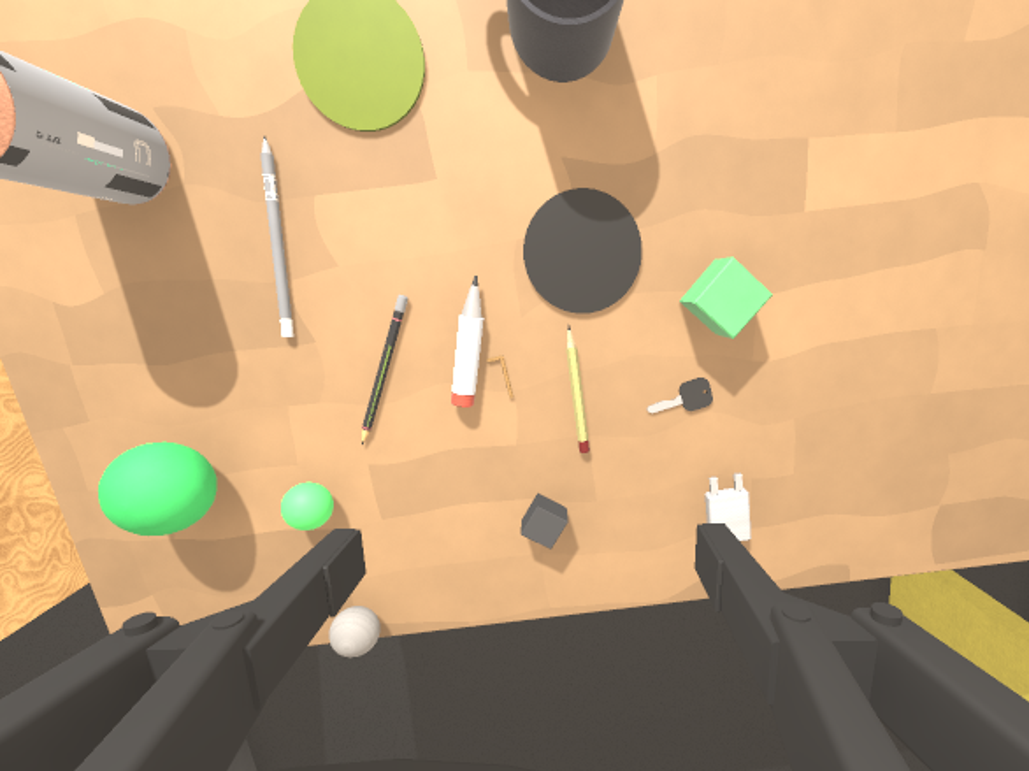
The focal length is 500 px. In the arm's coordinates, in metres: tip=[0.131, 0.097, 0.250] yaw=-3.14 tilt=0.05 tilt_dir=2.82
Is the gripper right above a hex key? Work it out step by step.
Hex key: at (504, 373)
Spot straight below the gripper: (536, 366)
Offset right in the image ≈ -0.026 m
Offset up in the image ≈ -0.005 m
Image right, in the arm's axes = (cos(yaw), sin(yaw)) = (cos(-3.14), sin(-3.14)) = (-1.000, -0.002)
Image up, in the arm's axes = (-sin(yaw), cos(yaw)) = (0.002, -1.000)
Move = offset right * image right + offset up * image up = -0.026 * (-1.000, -0.002) + (-0.005) * (0.002, -1.000) = (0.026, 0.005) m
New position = tip + move = (0.131, 0.097) + (0.026, 0.005) = (0.157, 0.102) m
Distance to move = sqrt(0.026^2 + 0.005^2) = 0.026 m
Lined up (within 0.02 m)? 0.026 >= 0.02, so no
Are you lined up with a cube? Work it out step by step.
Cube: at (545, 520)
Spot straight below the gripper: (536, 366)
Offset right in the image ≈ 0.004 m
Offset up in the image ≈ -0.127 m
Image right, in the arm's axes = (cos(yaw), sin(yaw)) = (cos(-3.14), sin(-3.14)) = (-1.000, -0.002)
Image up, in the arm's axes = (-sin(yaw), cos(yaw)) = (0.002, -1.000)
Move = offset right * image right + offset up * image up = 0.004 * (-1.000, -0.002) + (-0.127) * (0.002, -1.000) = (-0.004, 0.127) m
New position = tip + move = (0.131, 0.097) + (-0.004, 0.127) = (0.127, 0.224) m
Distance to move = sqrt((-0.004)^2 + 0.127^2) = 0.127 m
Lined up (within 0.02 m)? 0.127 >= 0.02, so no
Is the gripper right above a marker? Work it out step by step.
Marker: at (467, 350)
Spot straight below the gripper: (536, 366)
Offset right in the image ≈ -0.053 m
Offset up in the image ≈ 0.016 m
Image right, in the arm's axes = (cos(yaw), sin(yaw)) = (cos(-3.14), sin(-3.14)) = (-1.000, -0.002)
Image up, in the arm's axes = (-sin(yaw), cos(yaw)) = (0.002, -1.000)
Move = offset right * image right + offset up * image up = -0.053 * (-1.000, -0.002) + 0.016 * (0.002, -1.000) = (0.053, -0.016) m
New position = tip + move = (0.131, 0.097) + (0.053, -0.016) = (0.184, 0.081) m
Distance to move = sqrt(0.053^2 + (-0.016)^2) = 0.055 m
Lined up (within 0.02 m)? 0.055 >= 0.02, so no
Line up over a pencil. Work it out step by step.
Pencil: at (576, 392)
Spot straight below the gripper: (536, 366)
Offset right in the image ≈ 0.033 m
Offset up in the image ≈ -0.022 m
Image right, in the arm's axes = (cos(yaw), sin(yaw)) = (cos(-3.14), sin(-3.14)) = (-1.000, -0.002)
Image up, in the arm's axes = (-sin(yaw), cos(yaw)) = (0.002, -1.000)
Move = offset right * image right + offset up * image up = 0.033 * (-1.000, -0.002) + (-0.022) * (0.002, -1.000) = (-0.033, 0.022) m
New position = tip + move = (0.131, 0.097) + (-0.033, 0.022) = (0.098, 0.119) m
Distance to move = sqrt((-0.033)^2 + 0.022^2) = 0.040 m
Lined up before the move (within 0.02 m)? 0.040 >= 0.02, so no
